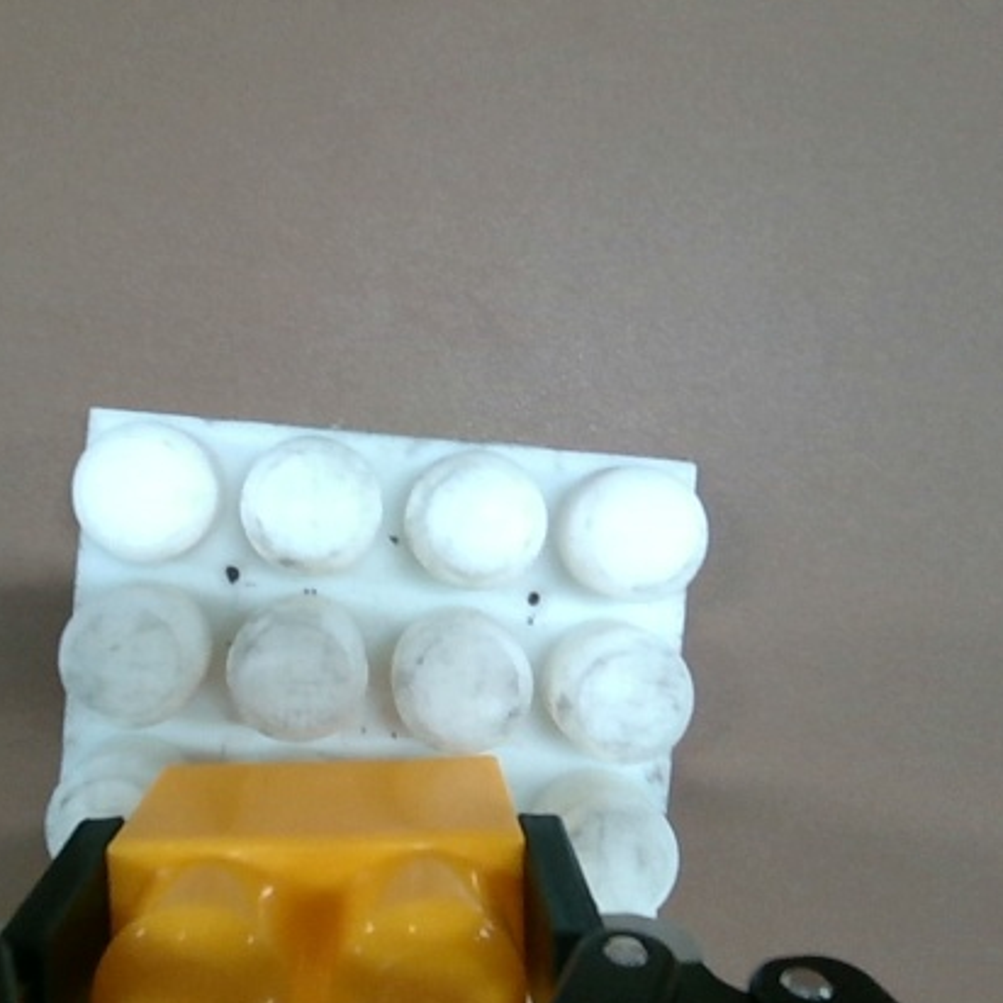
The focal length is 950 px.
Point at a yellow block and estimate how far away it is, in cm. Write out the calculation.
Pixel: (307, 897)
Endpoints: (115, 915), (519, 915)
Size in pixels = 519 − 115 = 404 px
Real size ≈ 6.0 cm
Distance = focal length × real size ÷ size in pixels = 950 × 6.0 ÷ 404 = 14.1 cm
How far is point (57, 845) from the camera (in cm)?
17.2
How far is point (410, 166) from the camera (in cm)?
20.0
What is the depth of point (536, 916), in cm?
13.1
